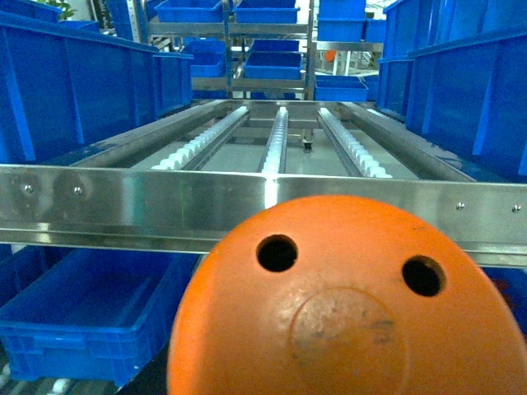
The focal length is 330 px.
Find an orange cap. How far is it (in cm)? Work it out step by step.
Location: (346, 313)
Opposite edges: (184, 295), (499, 295)
Size in pixels = 499 - 184 = 315 px
Actual size ~ 6.5 cm
Distance = focal length * actual size / size in pixels = 330 * 6.5 / 315 = 6.8 cm
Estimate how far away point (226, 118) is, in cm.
92.7
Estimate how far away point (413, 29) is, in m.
0.849
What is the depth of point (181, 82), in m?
1.072
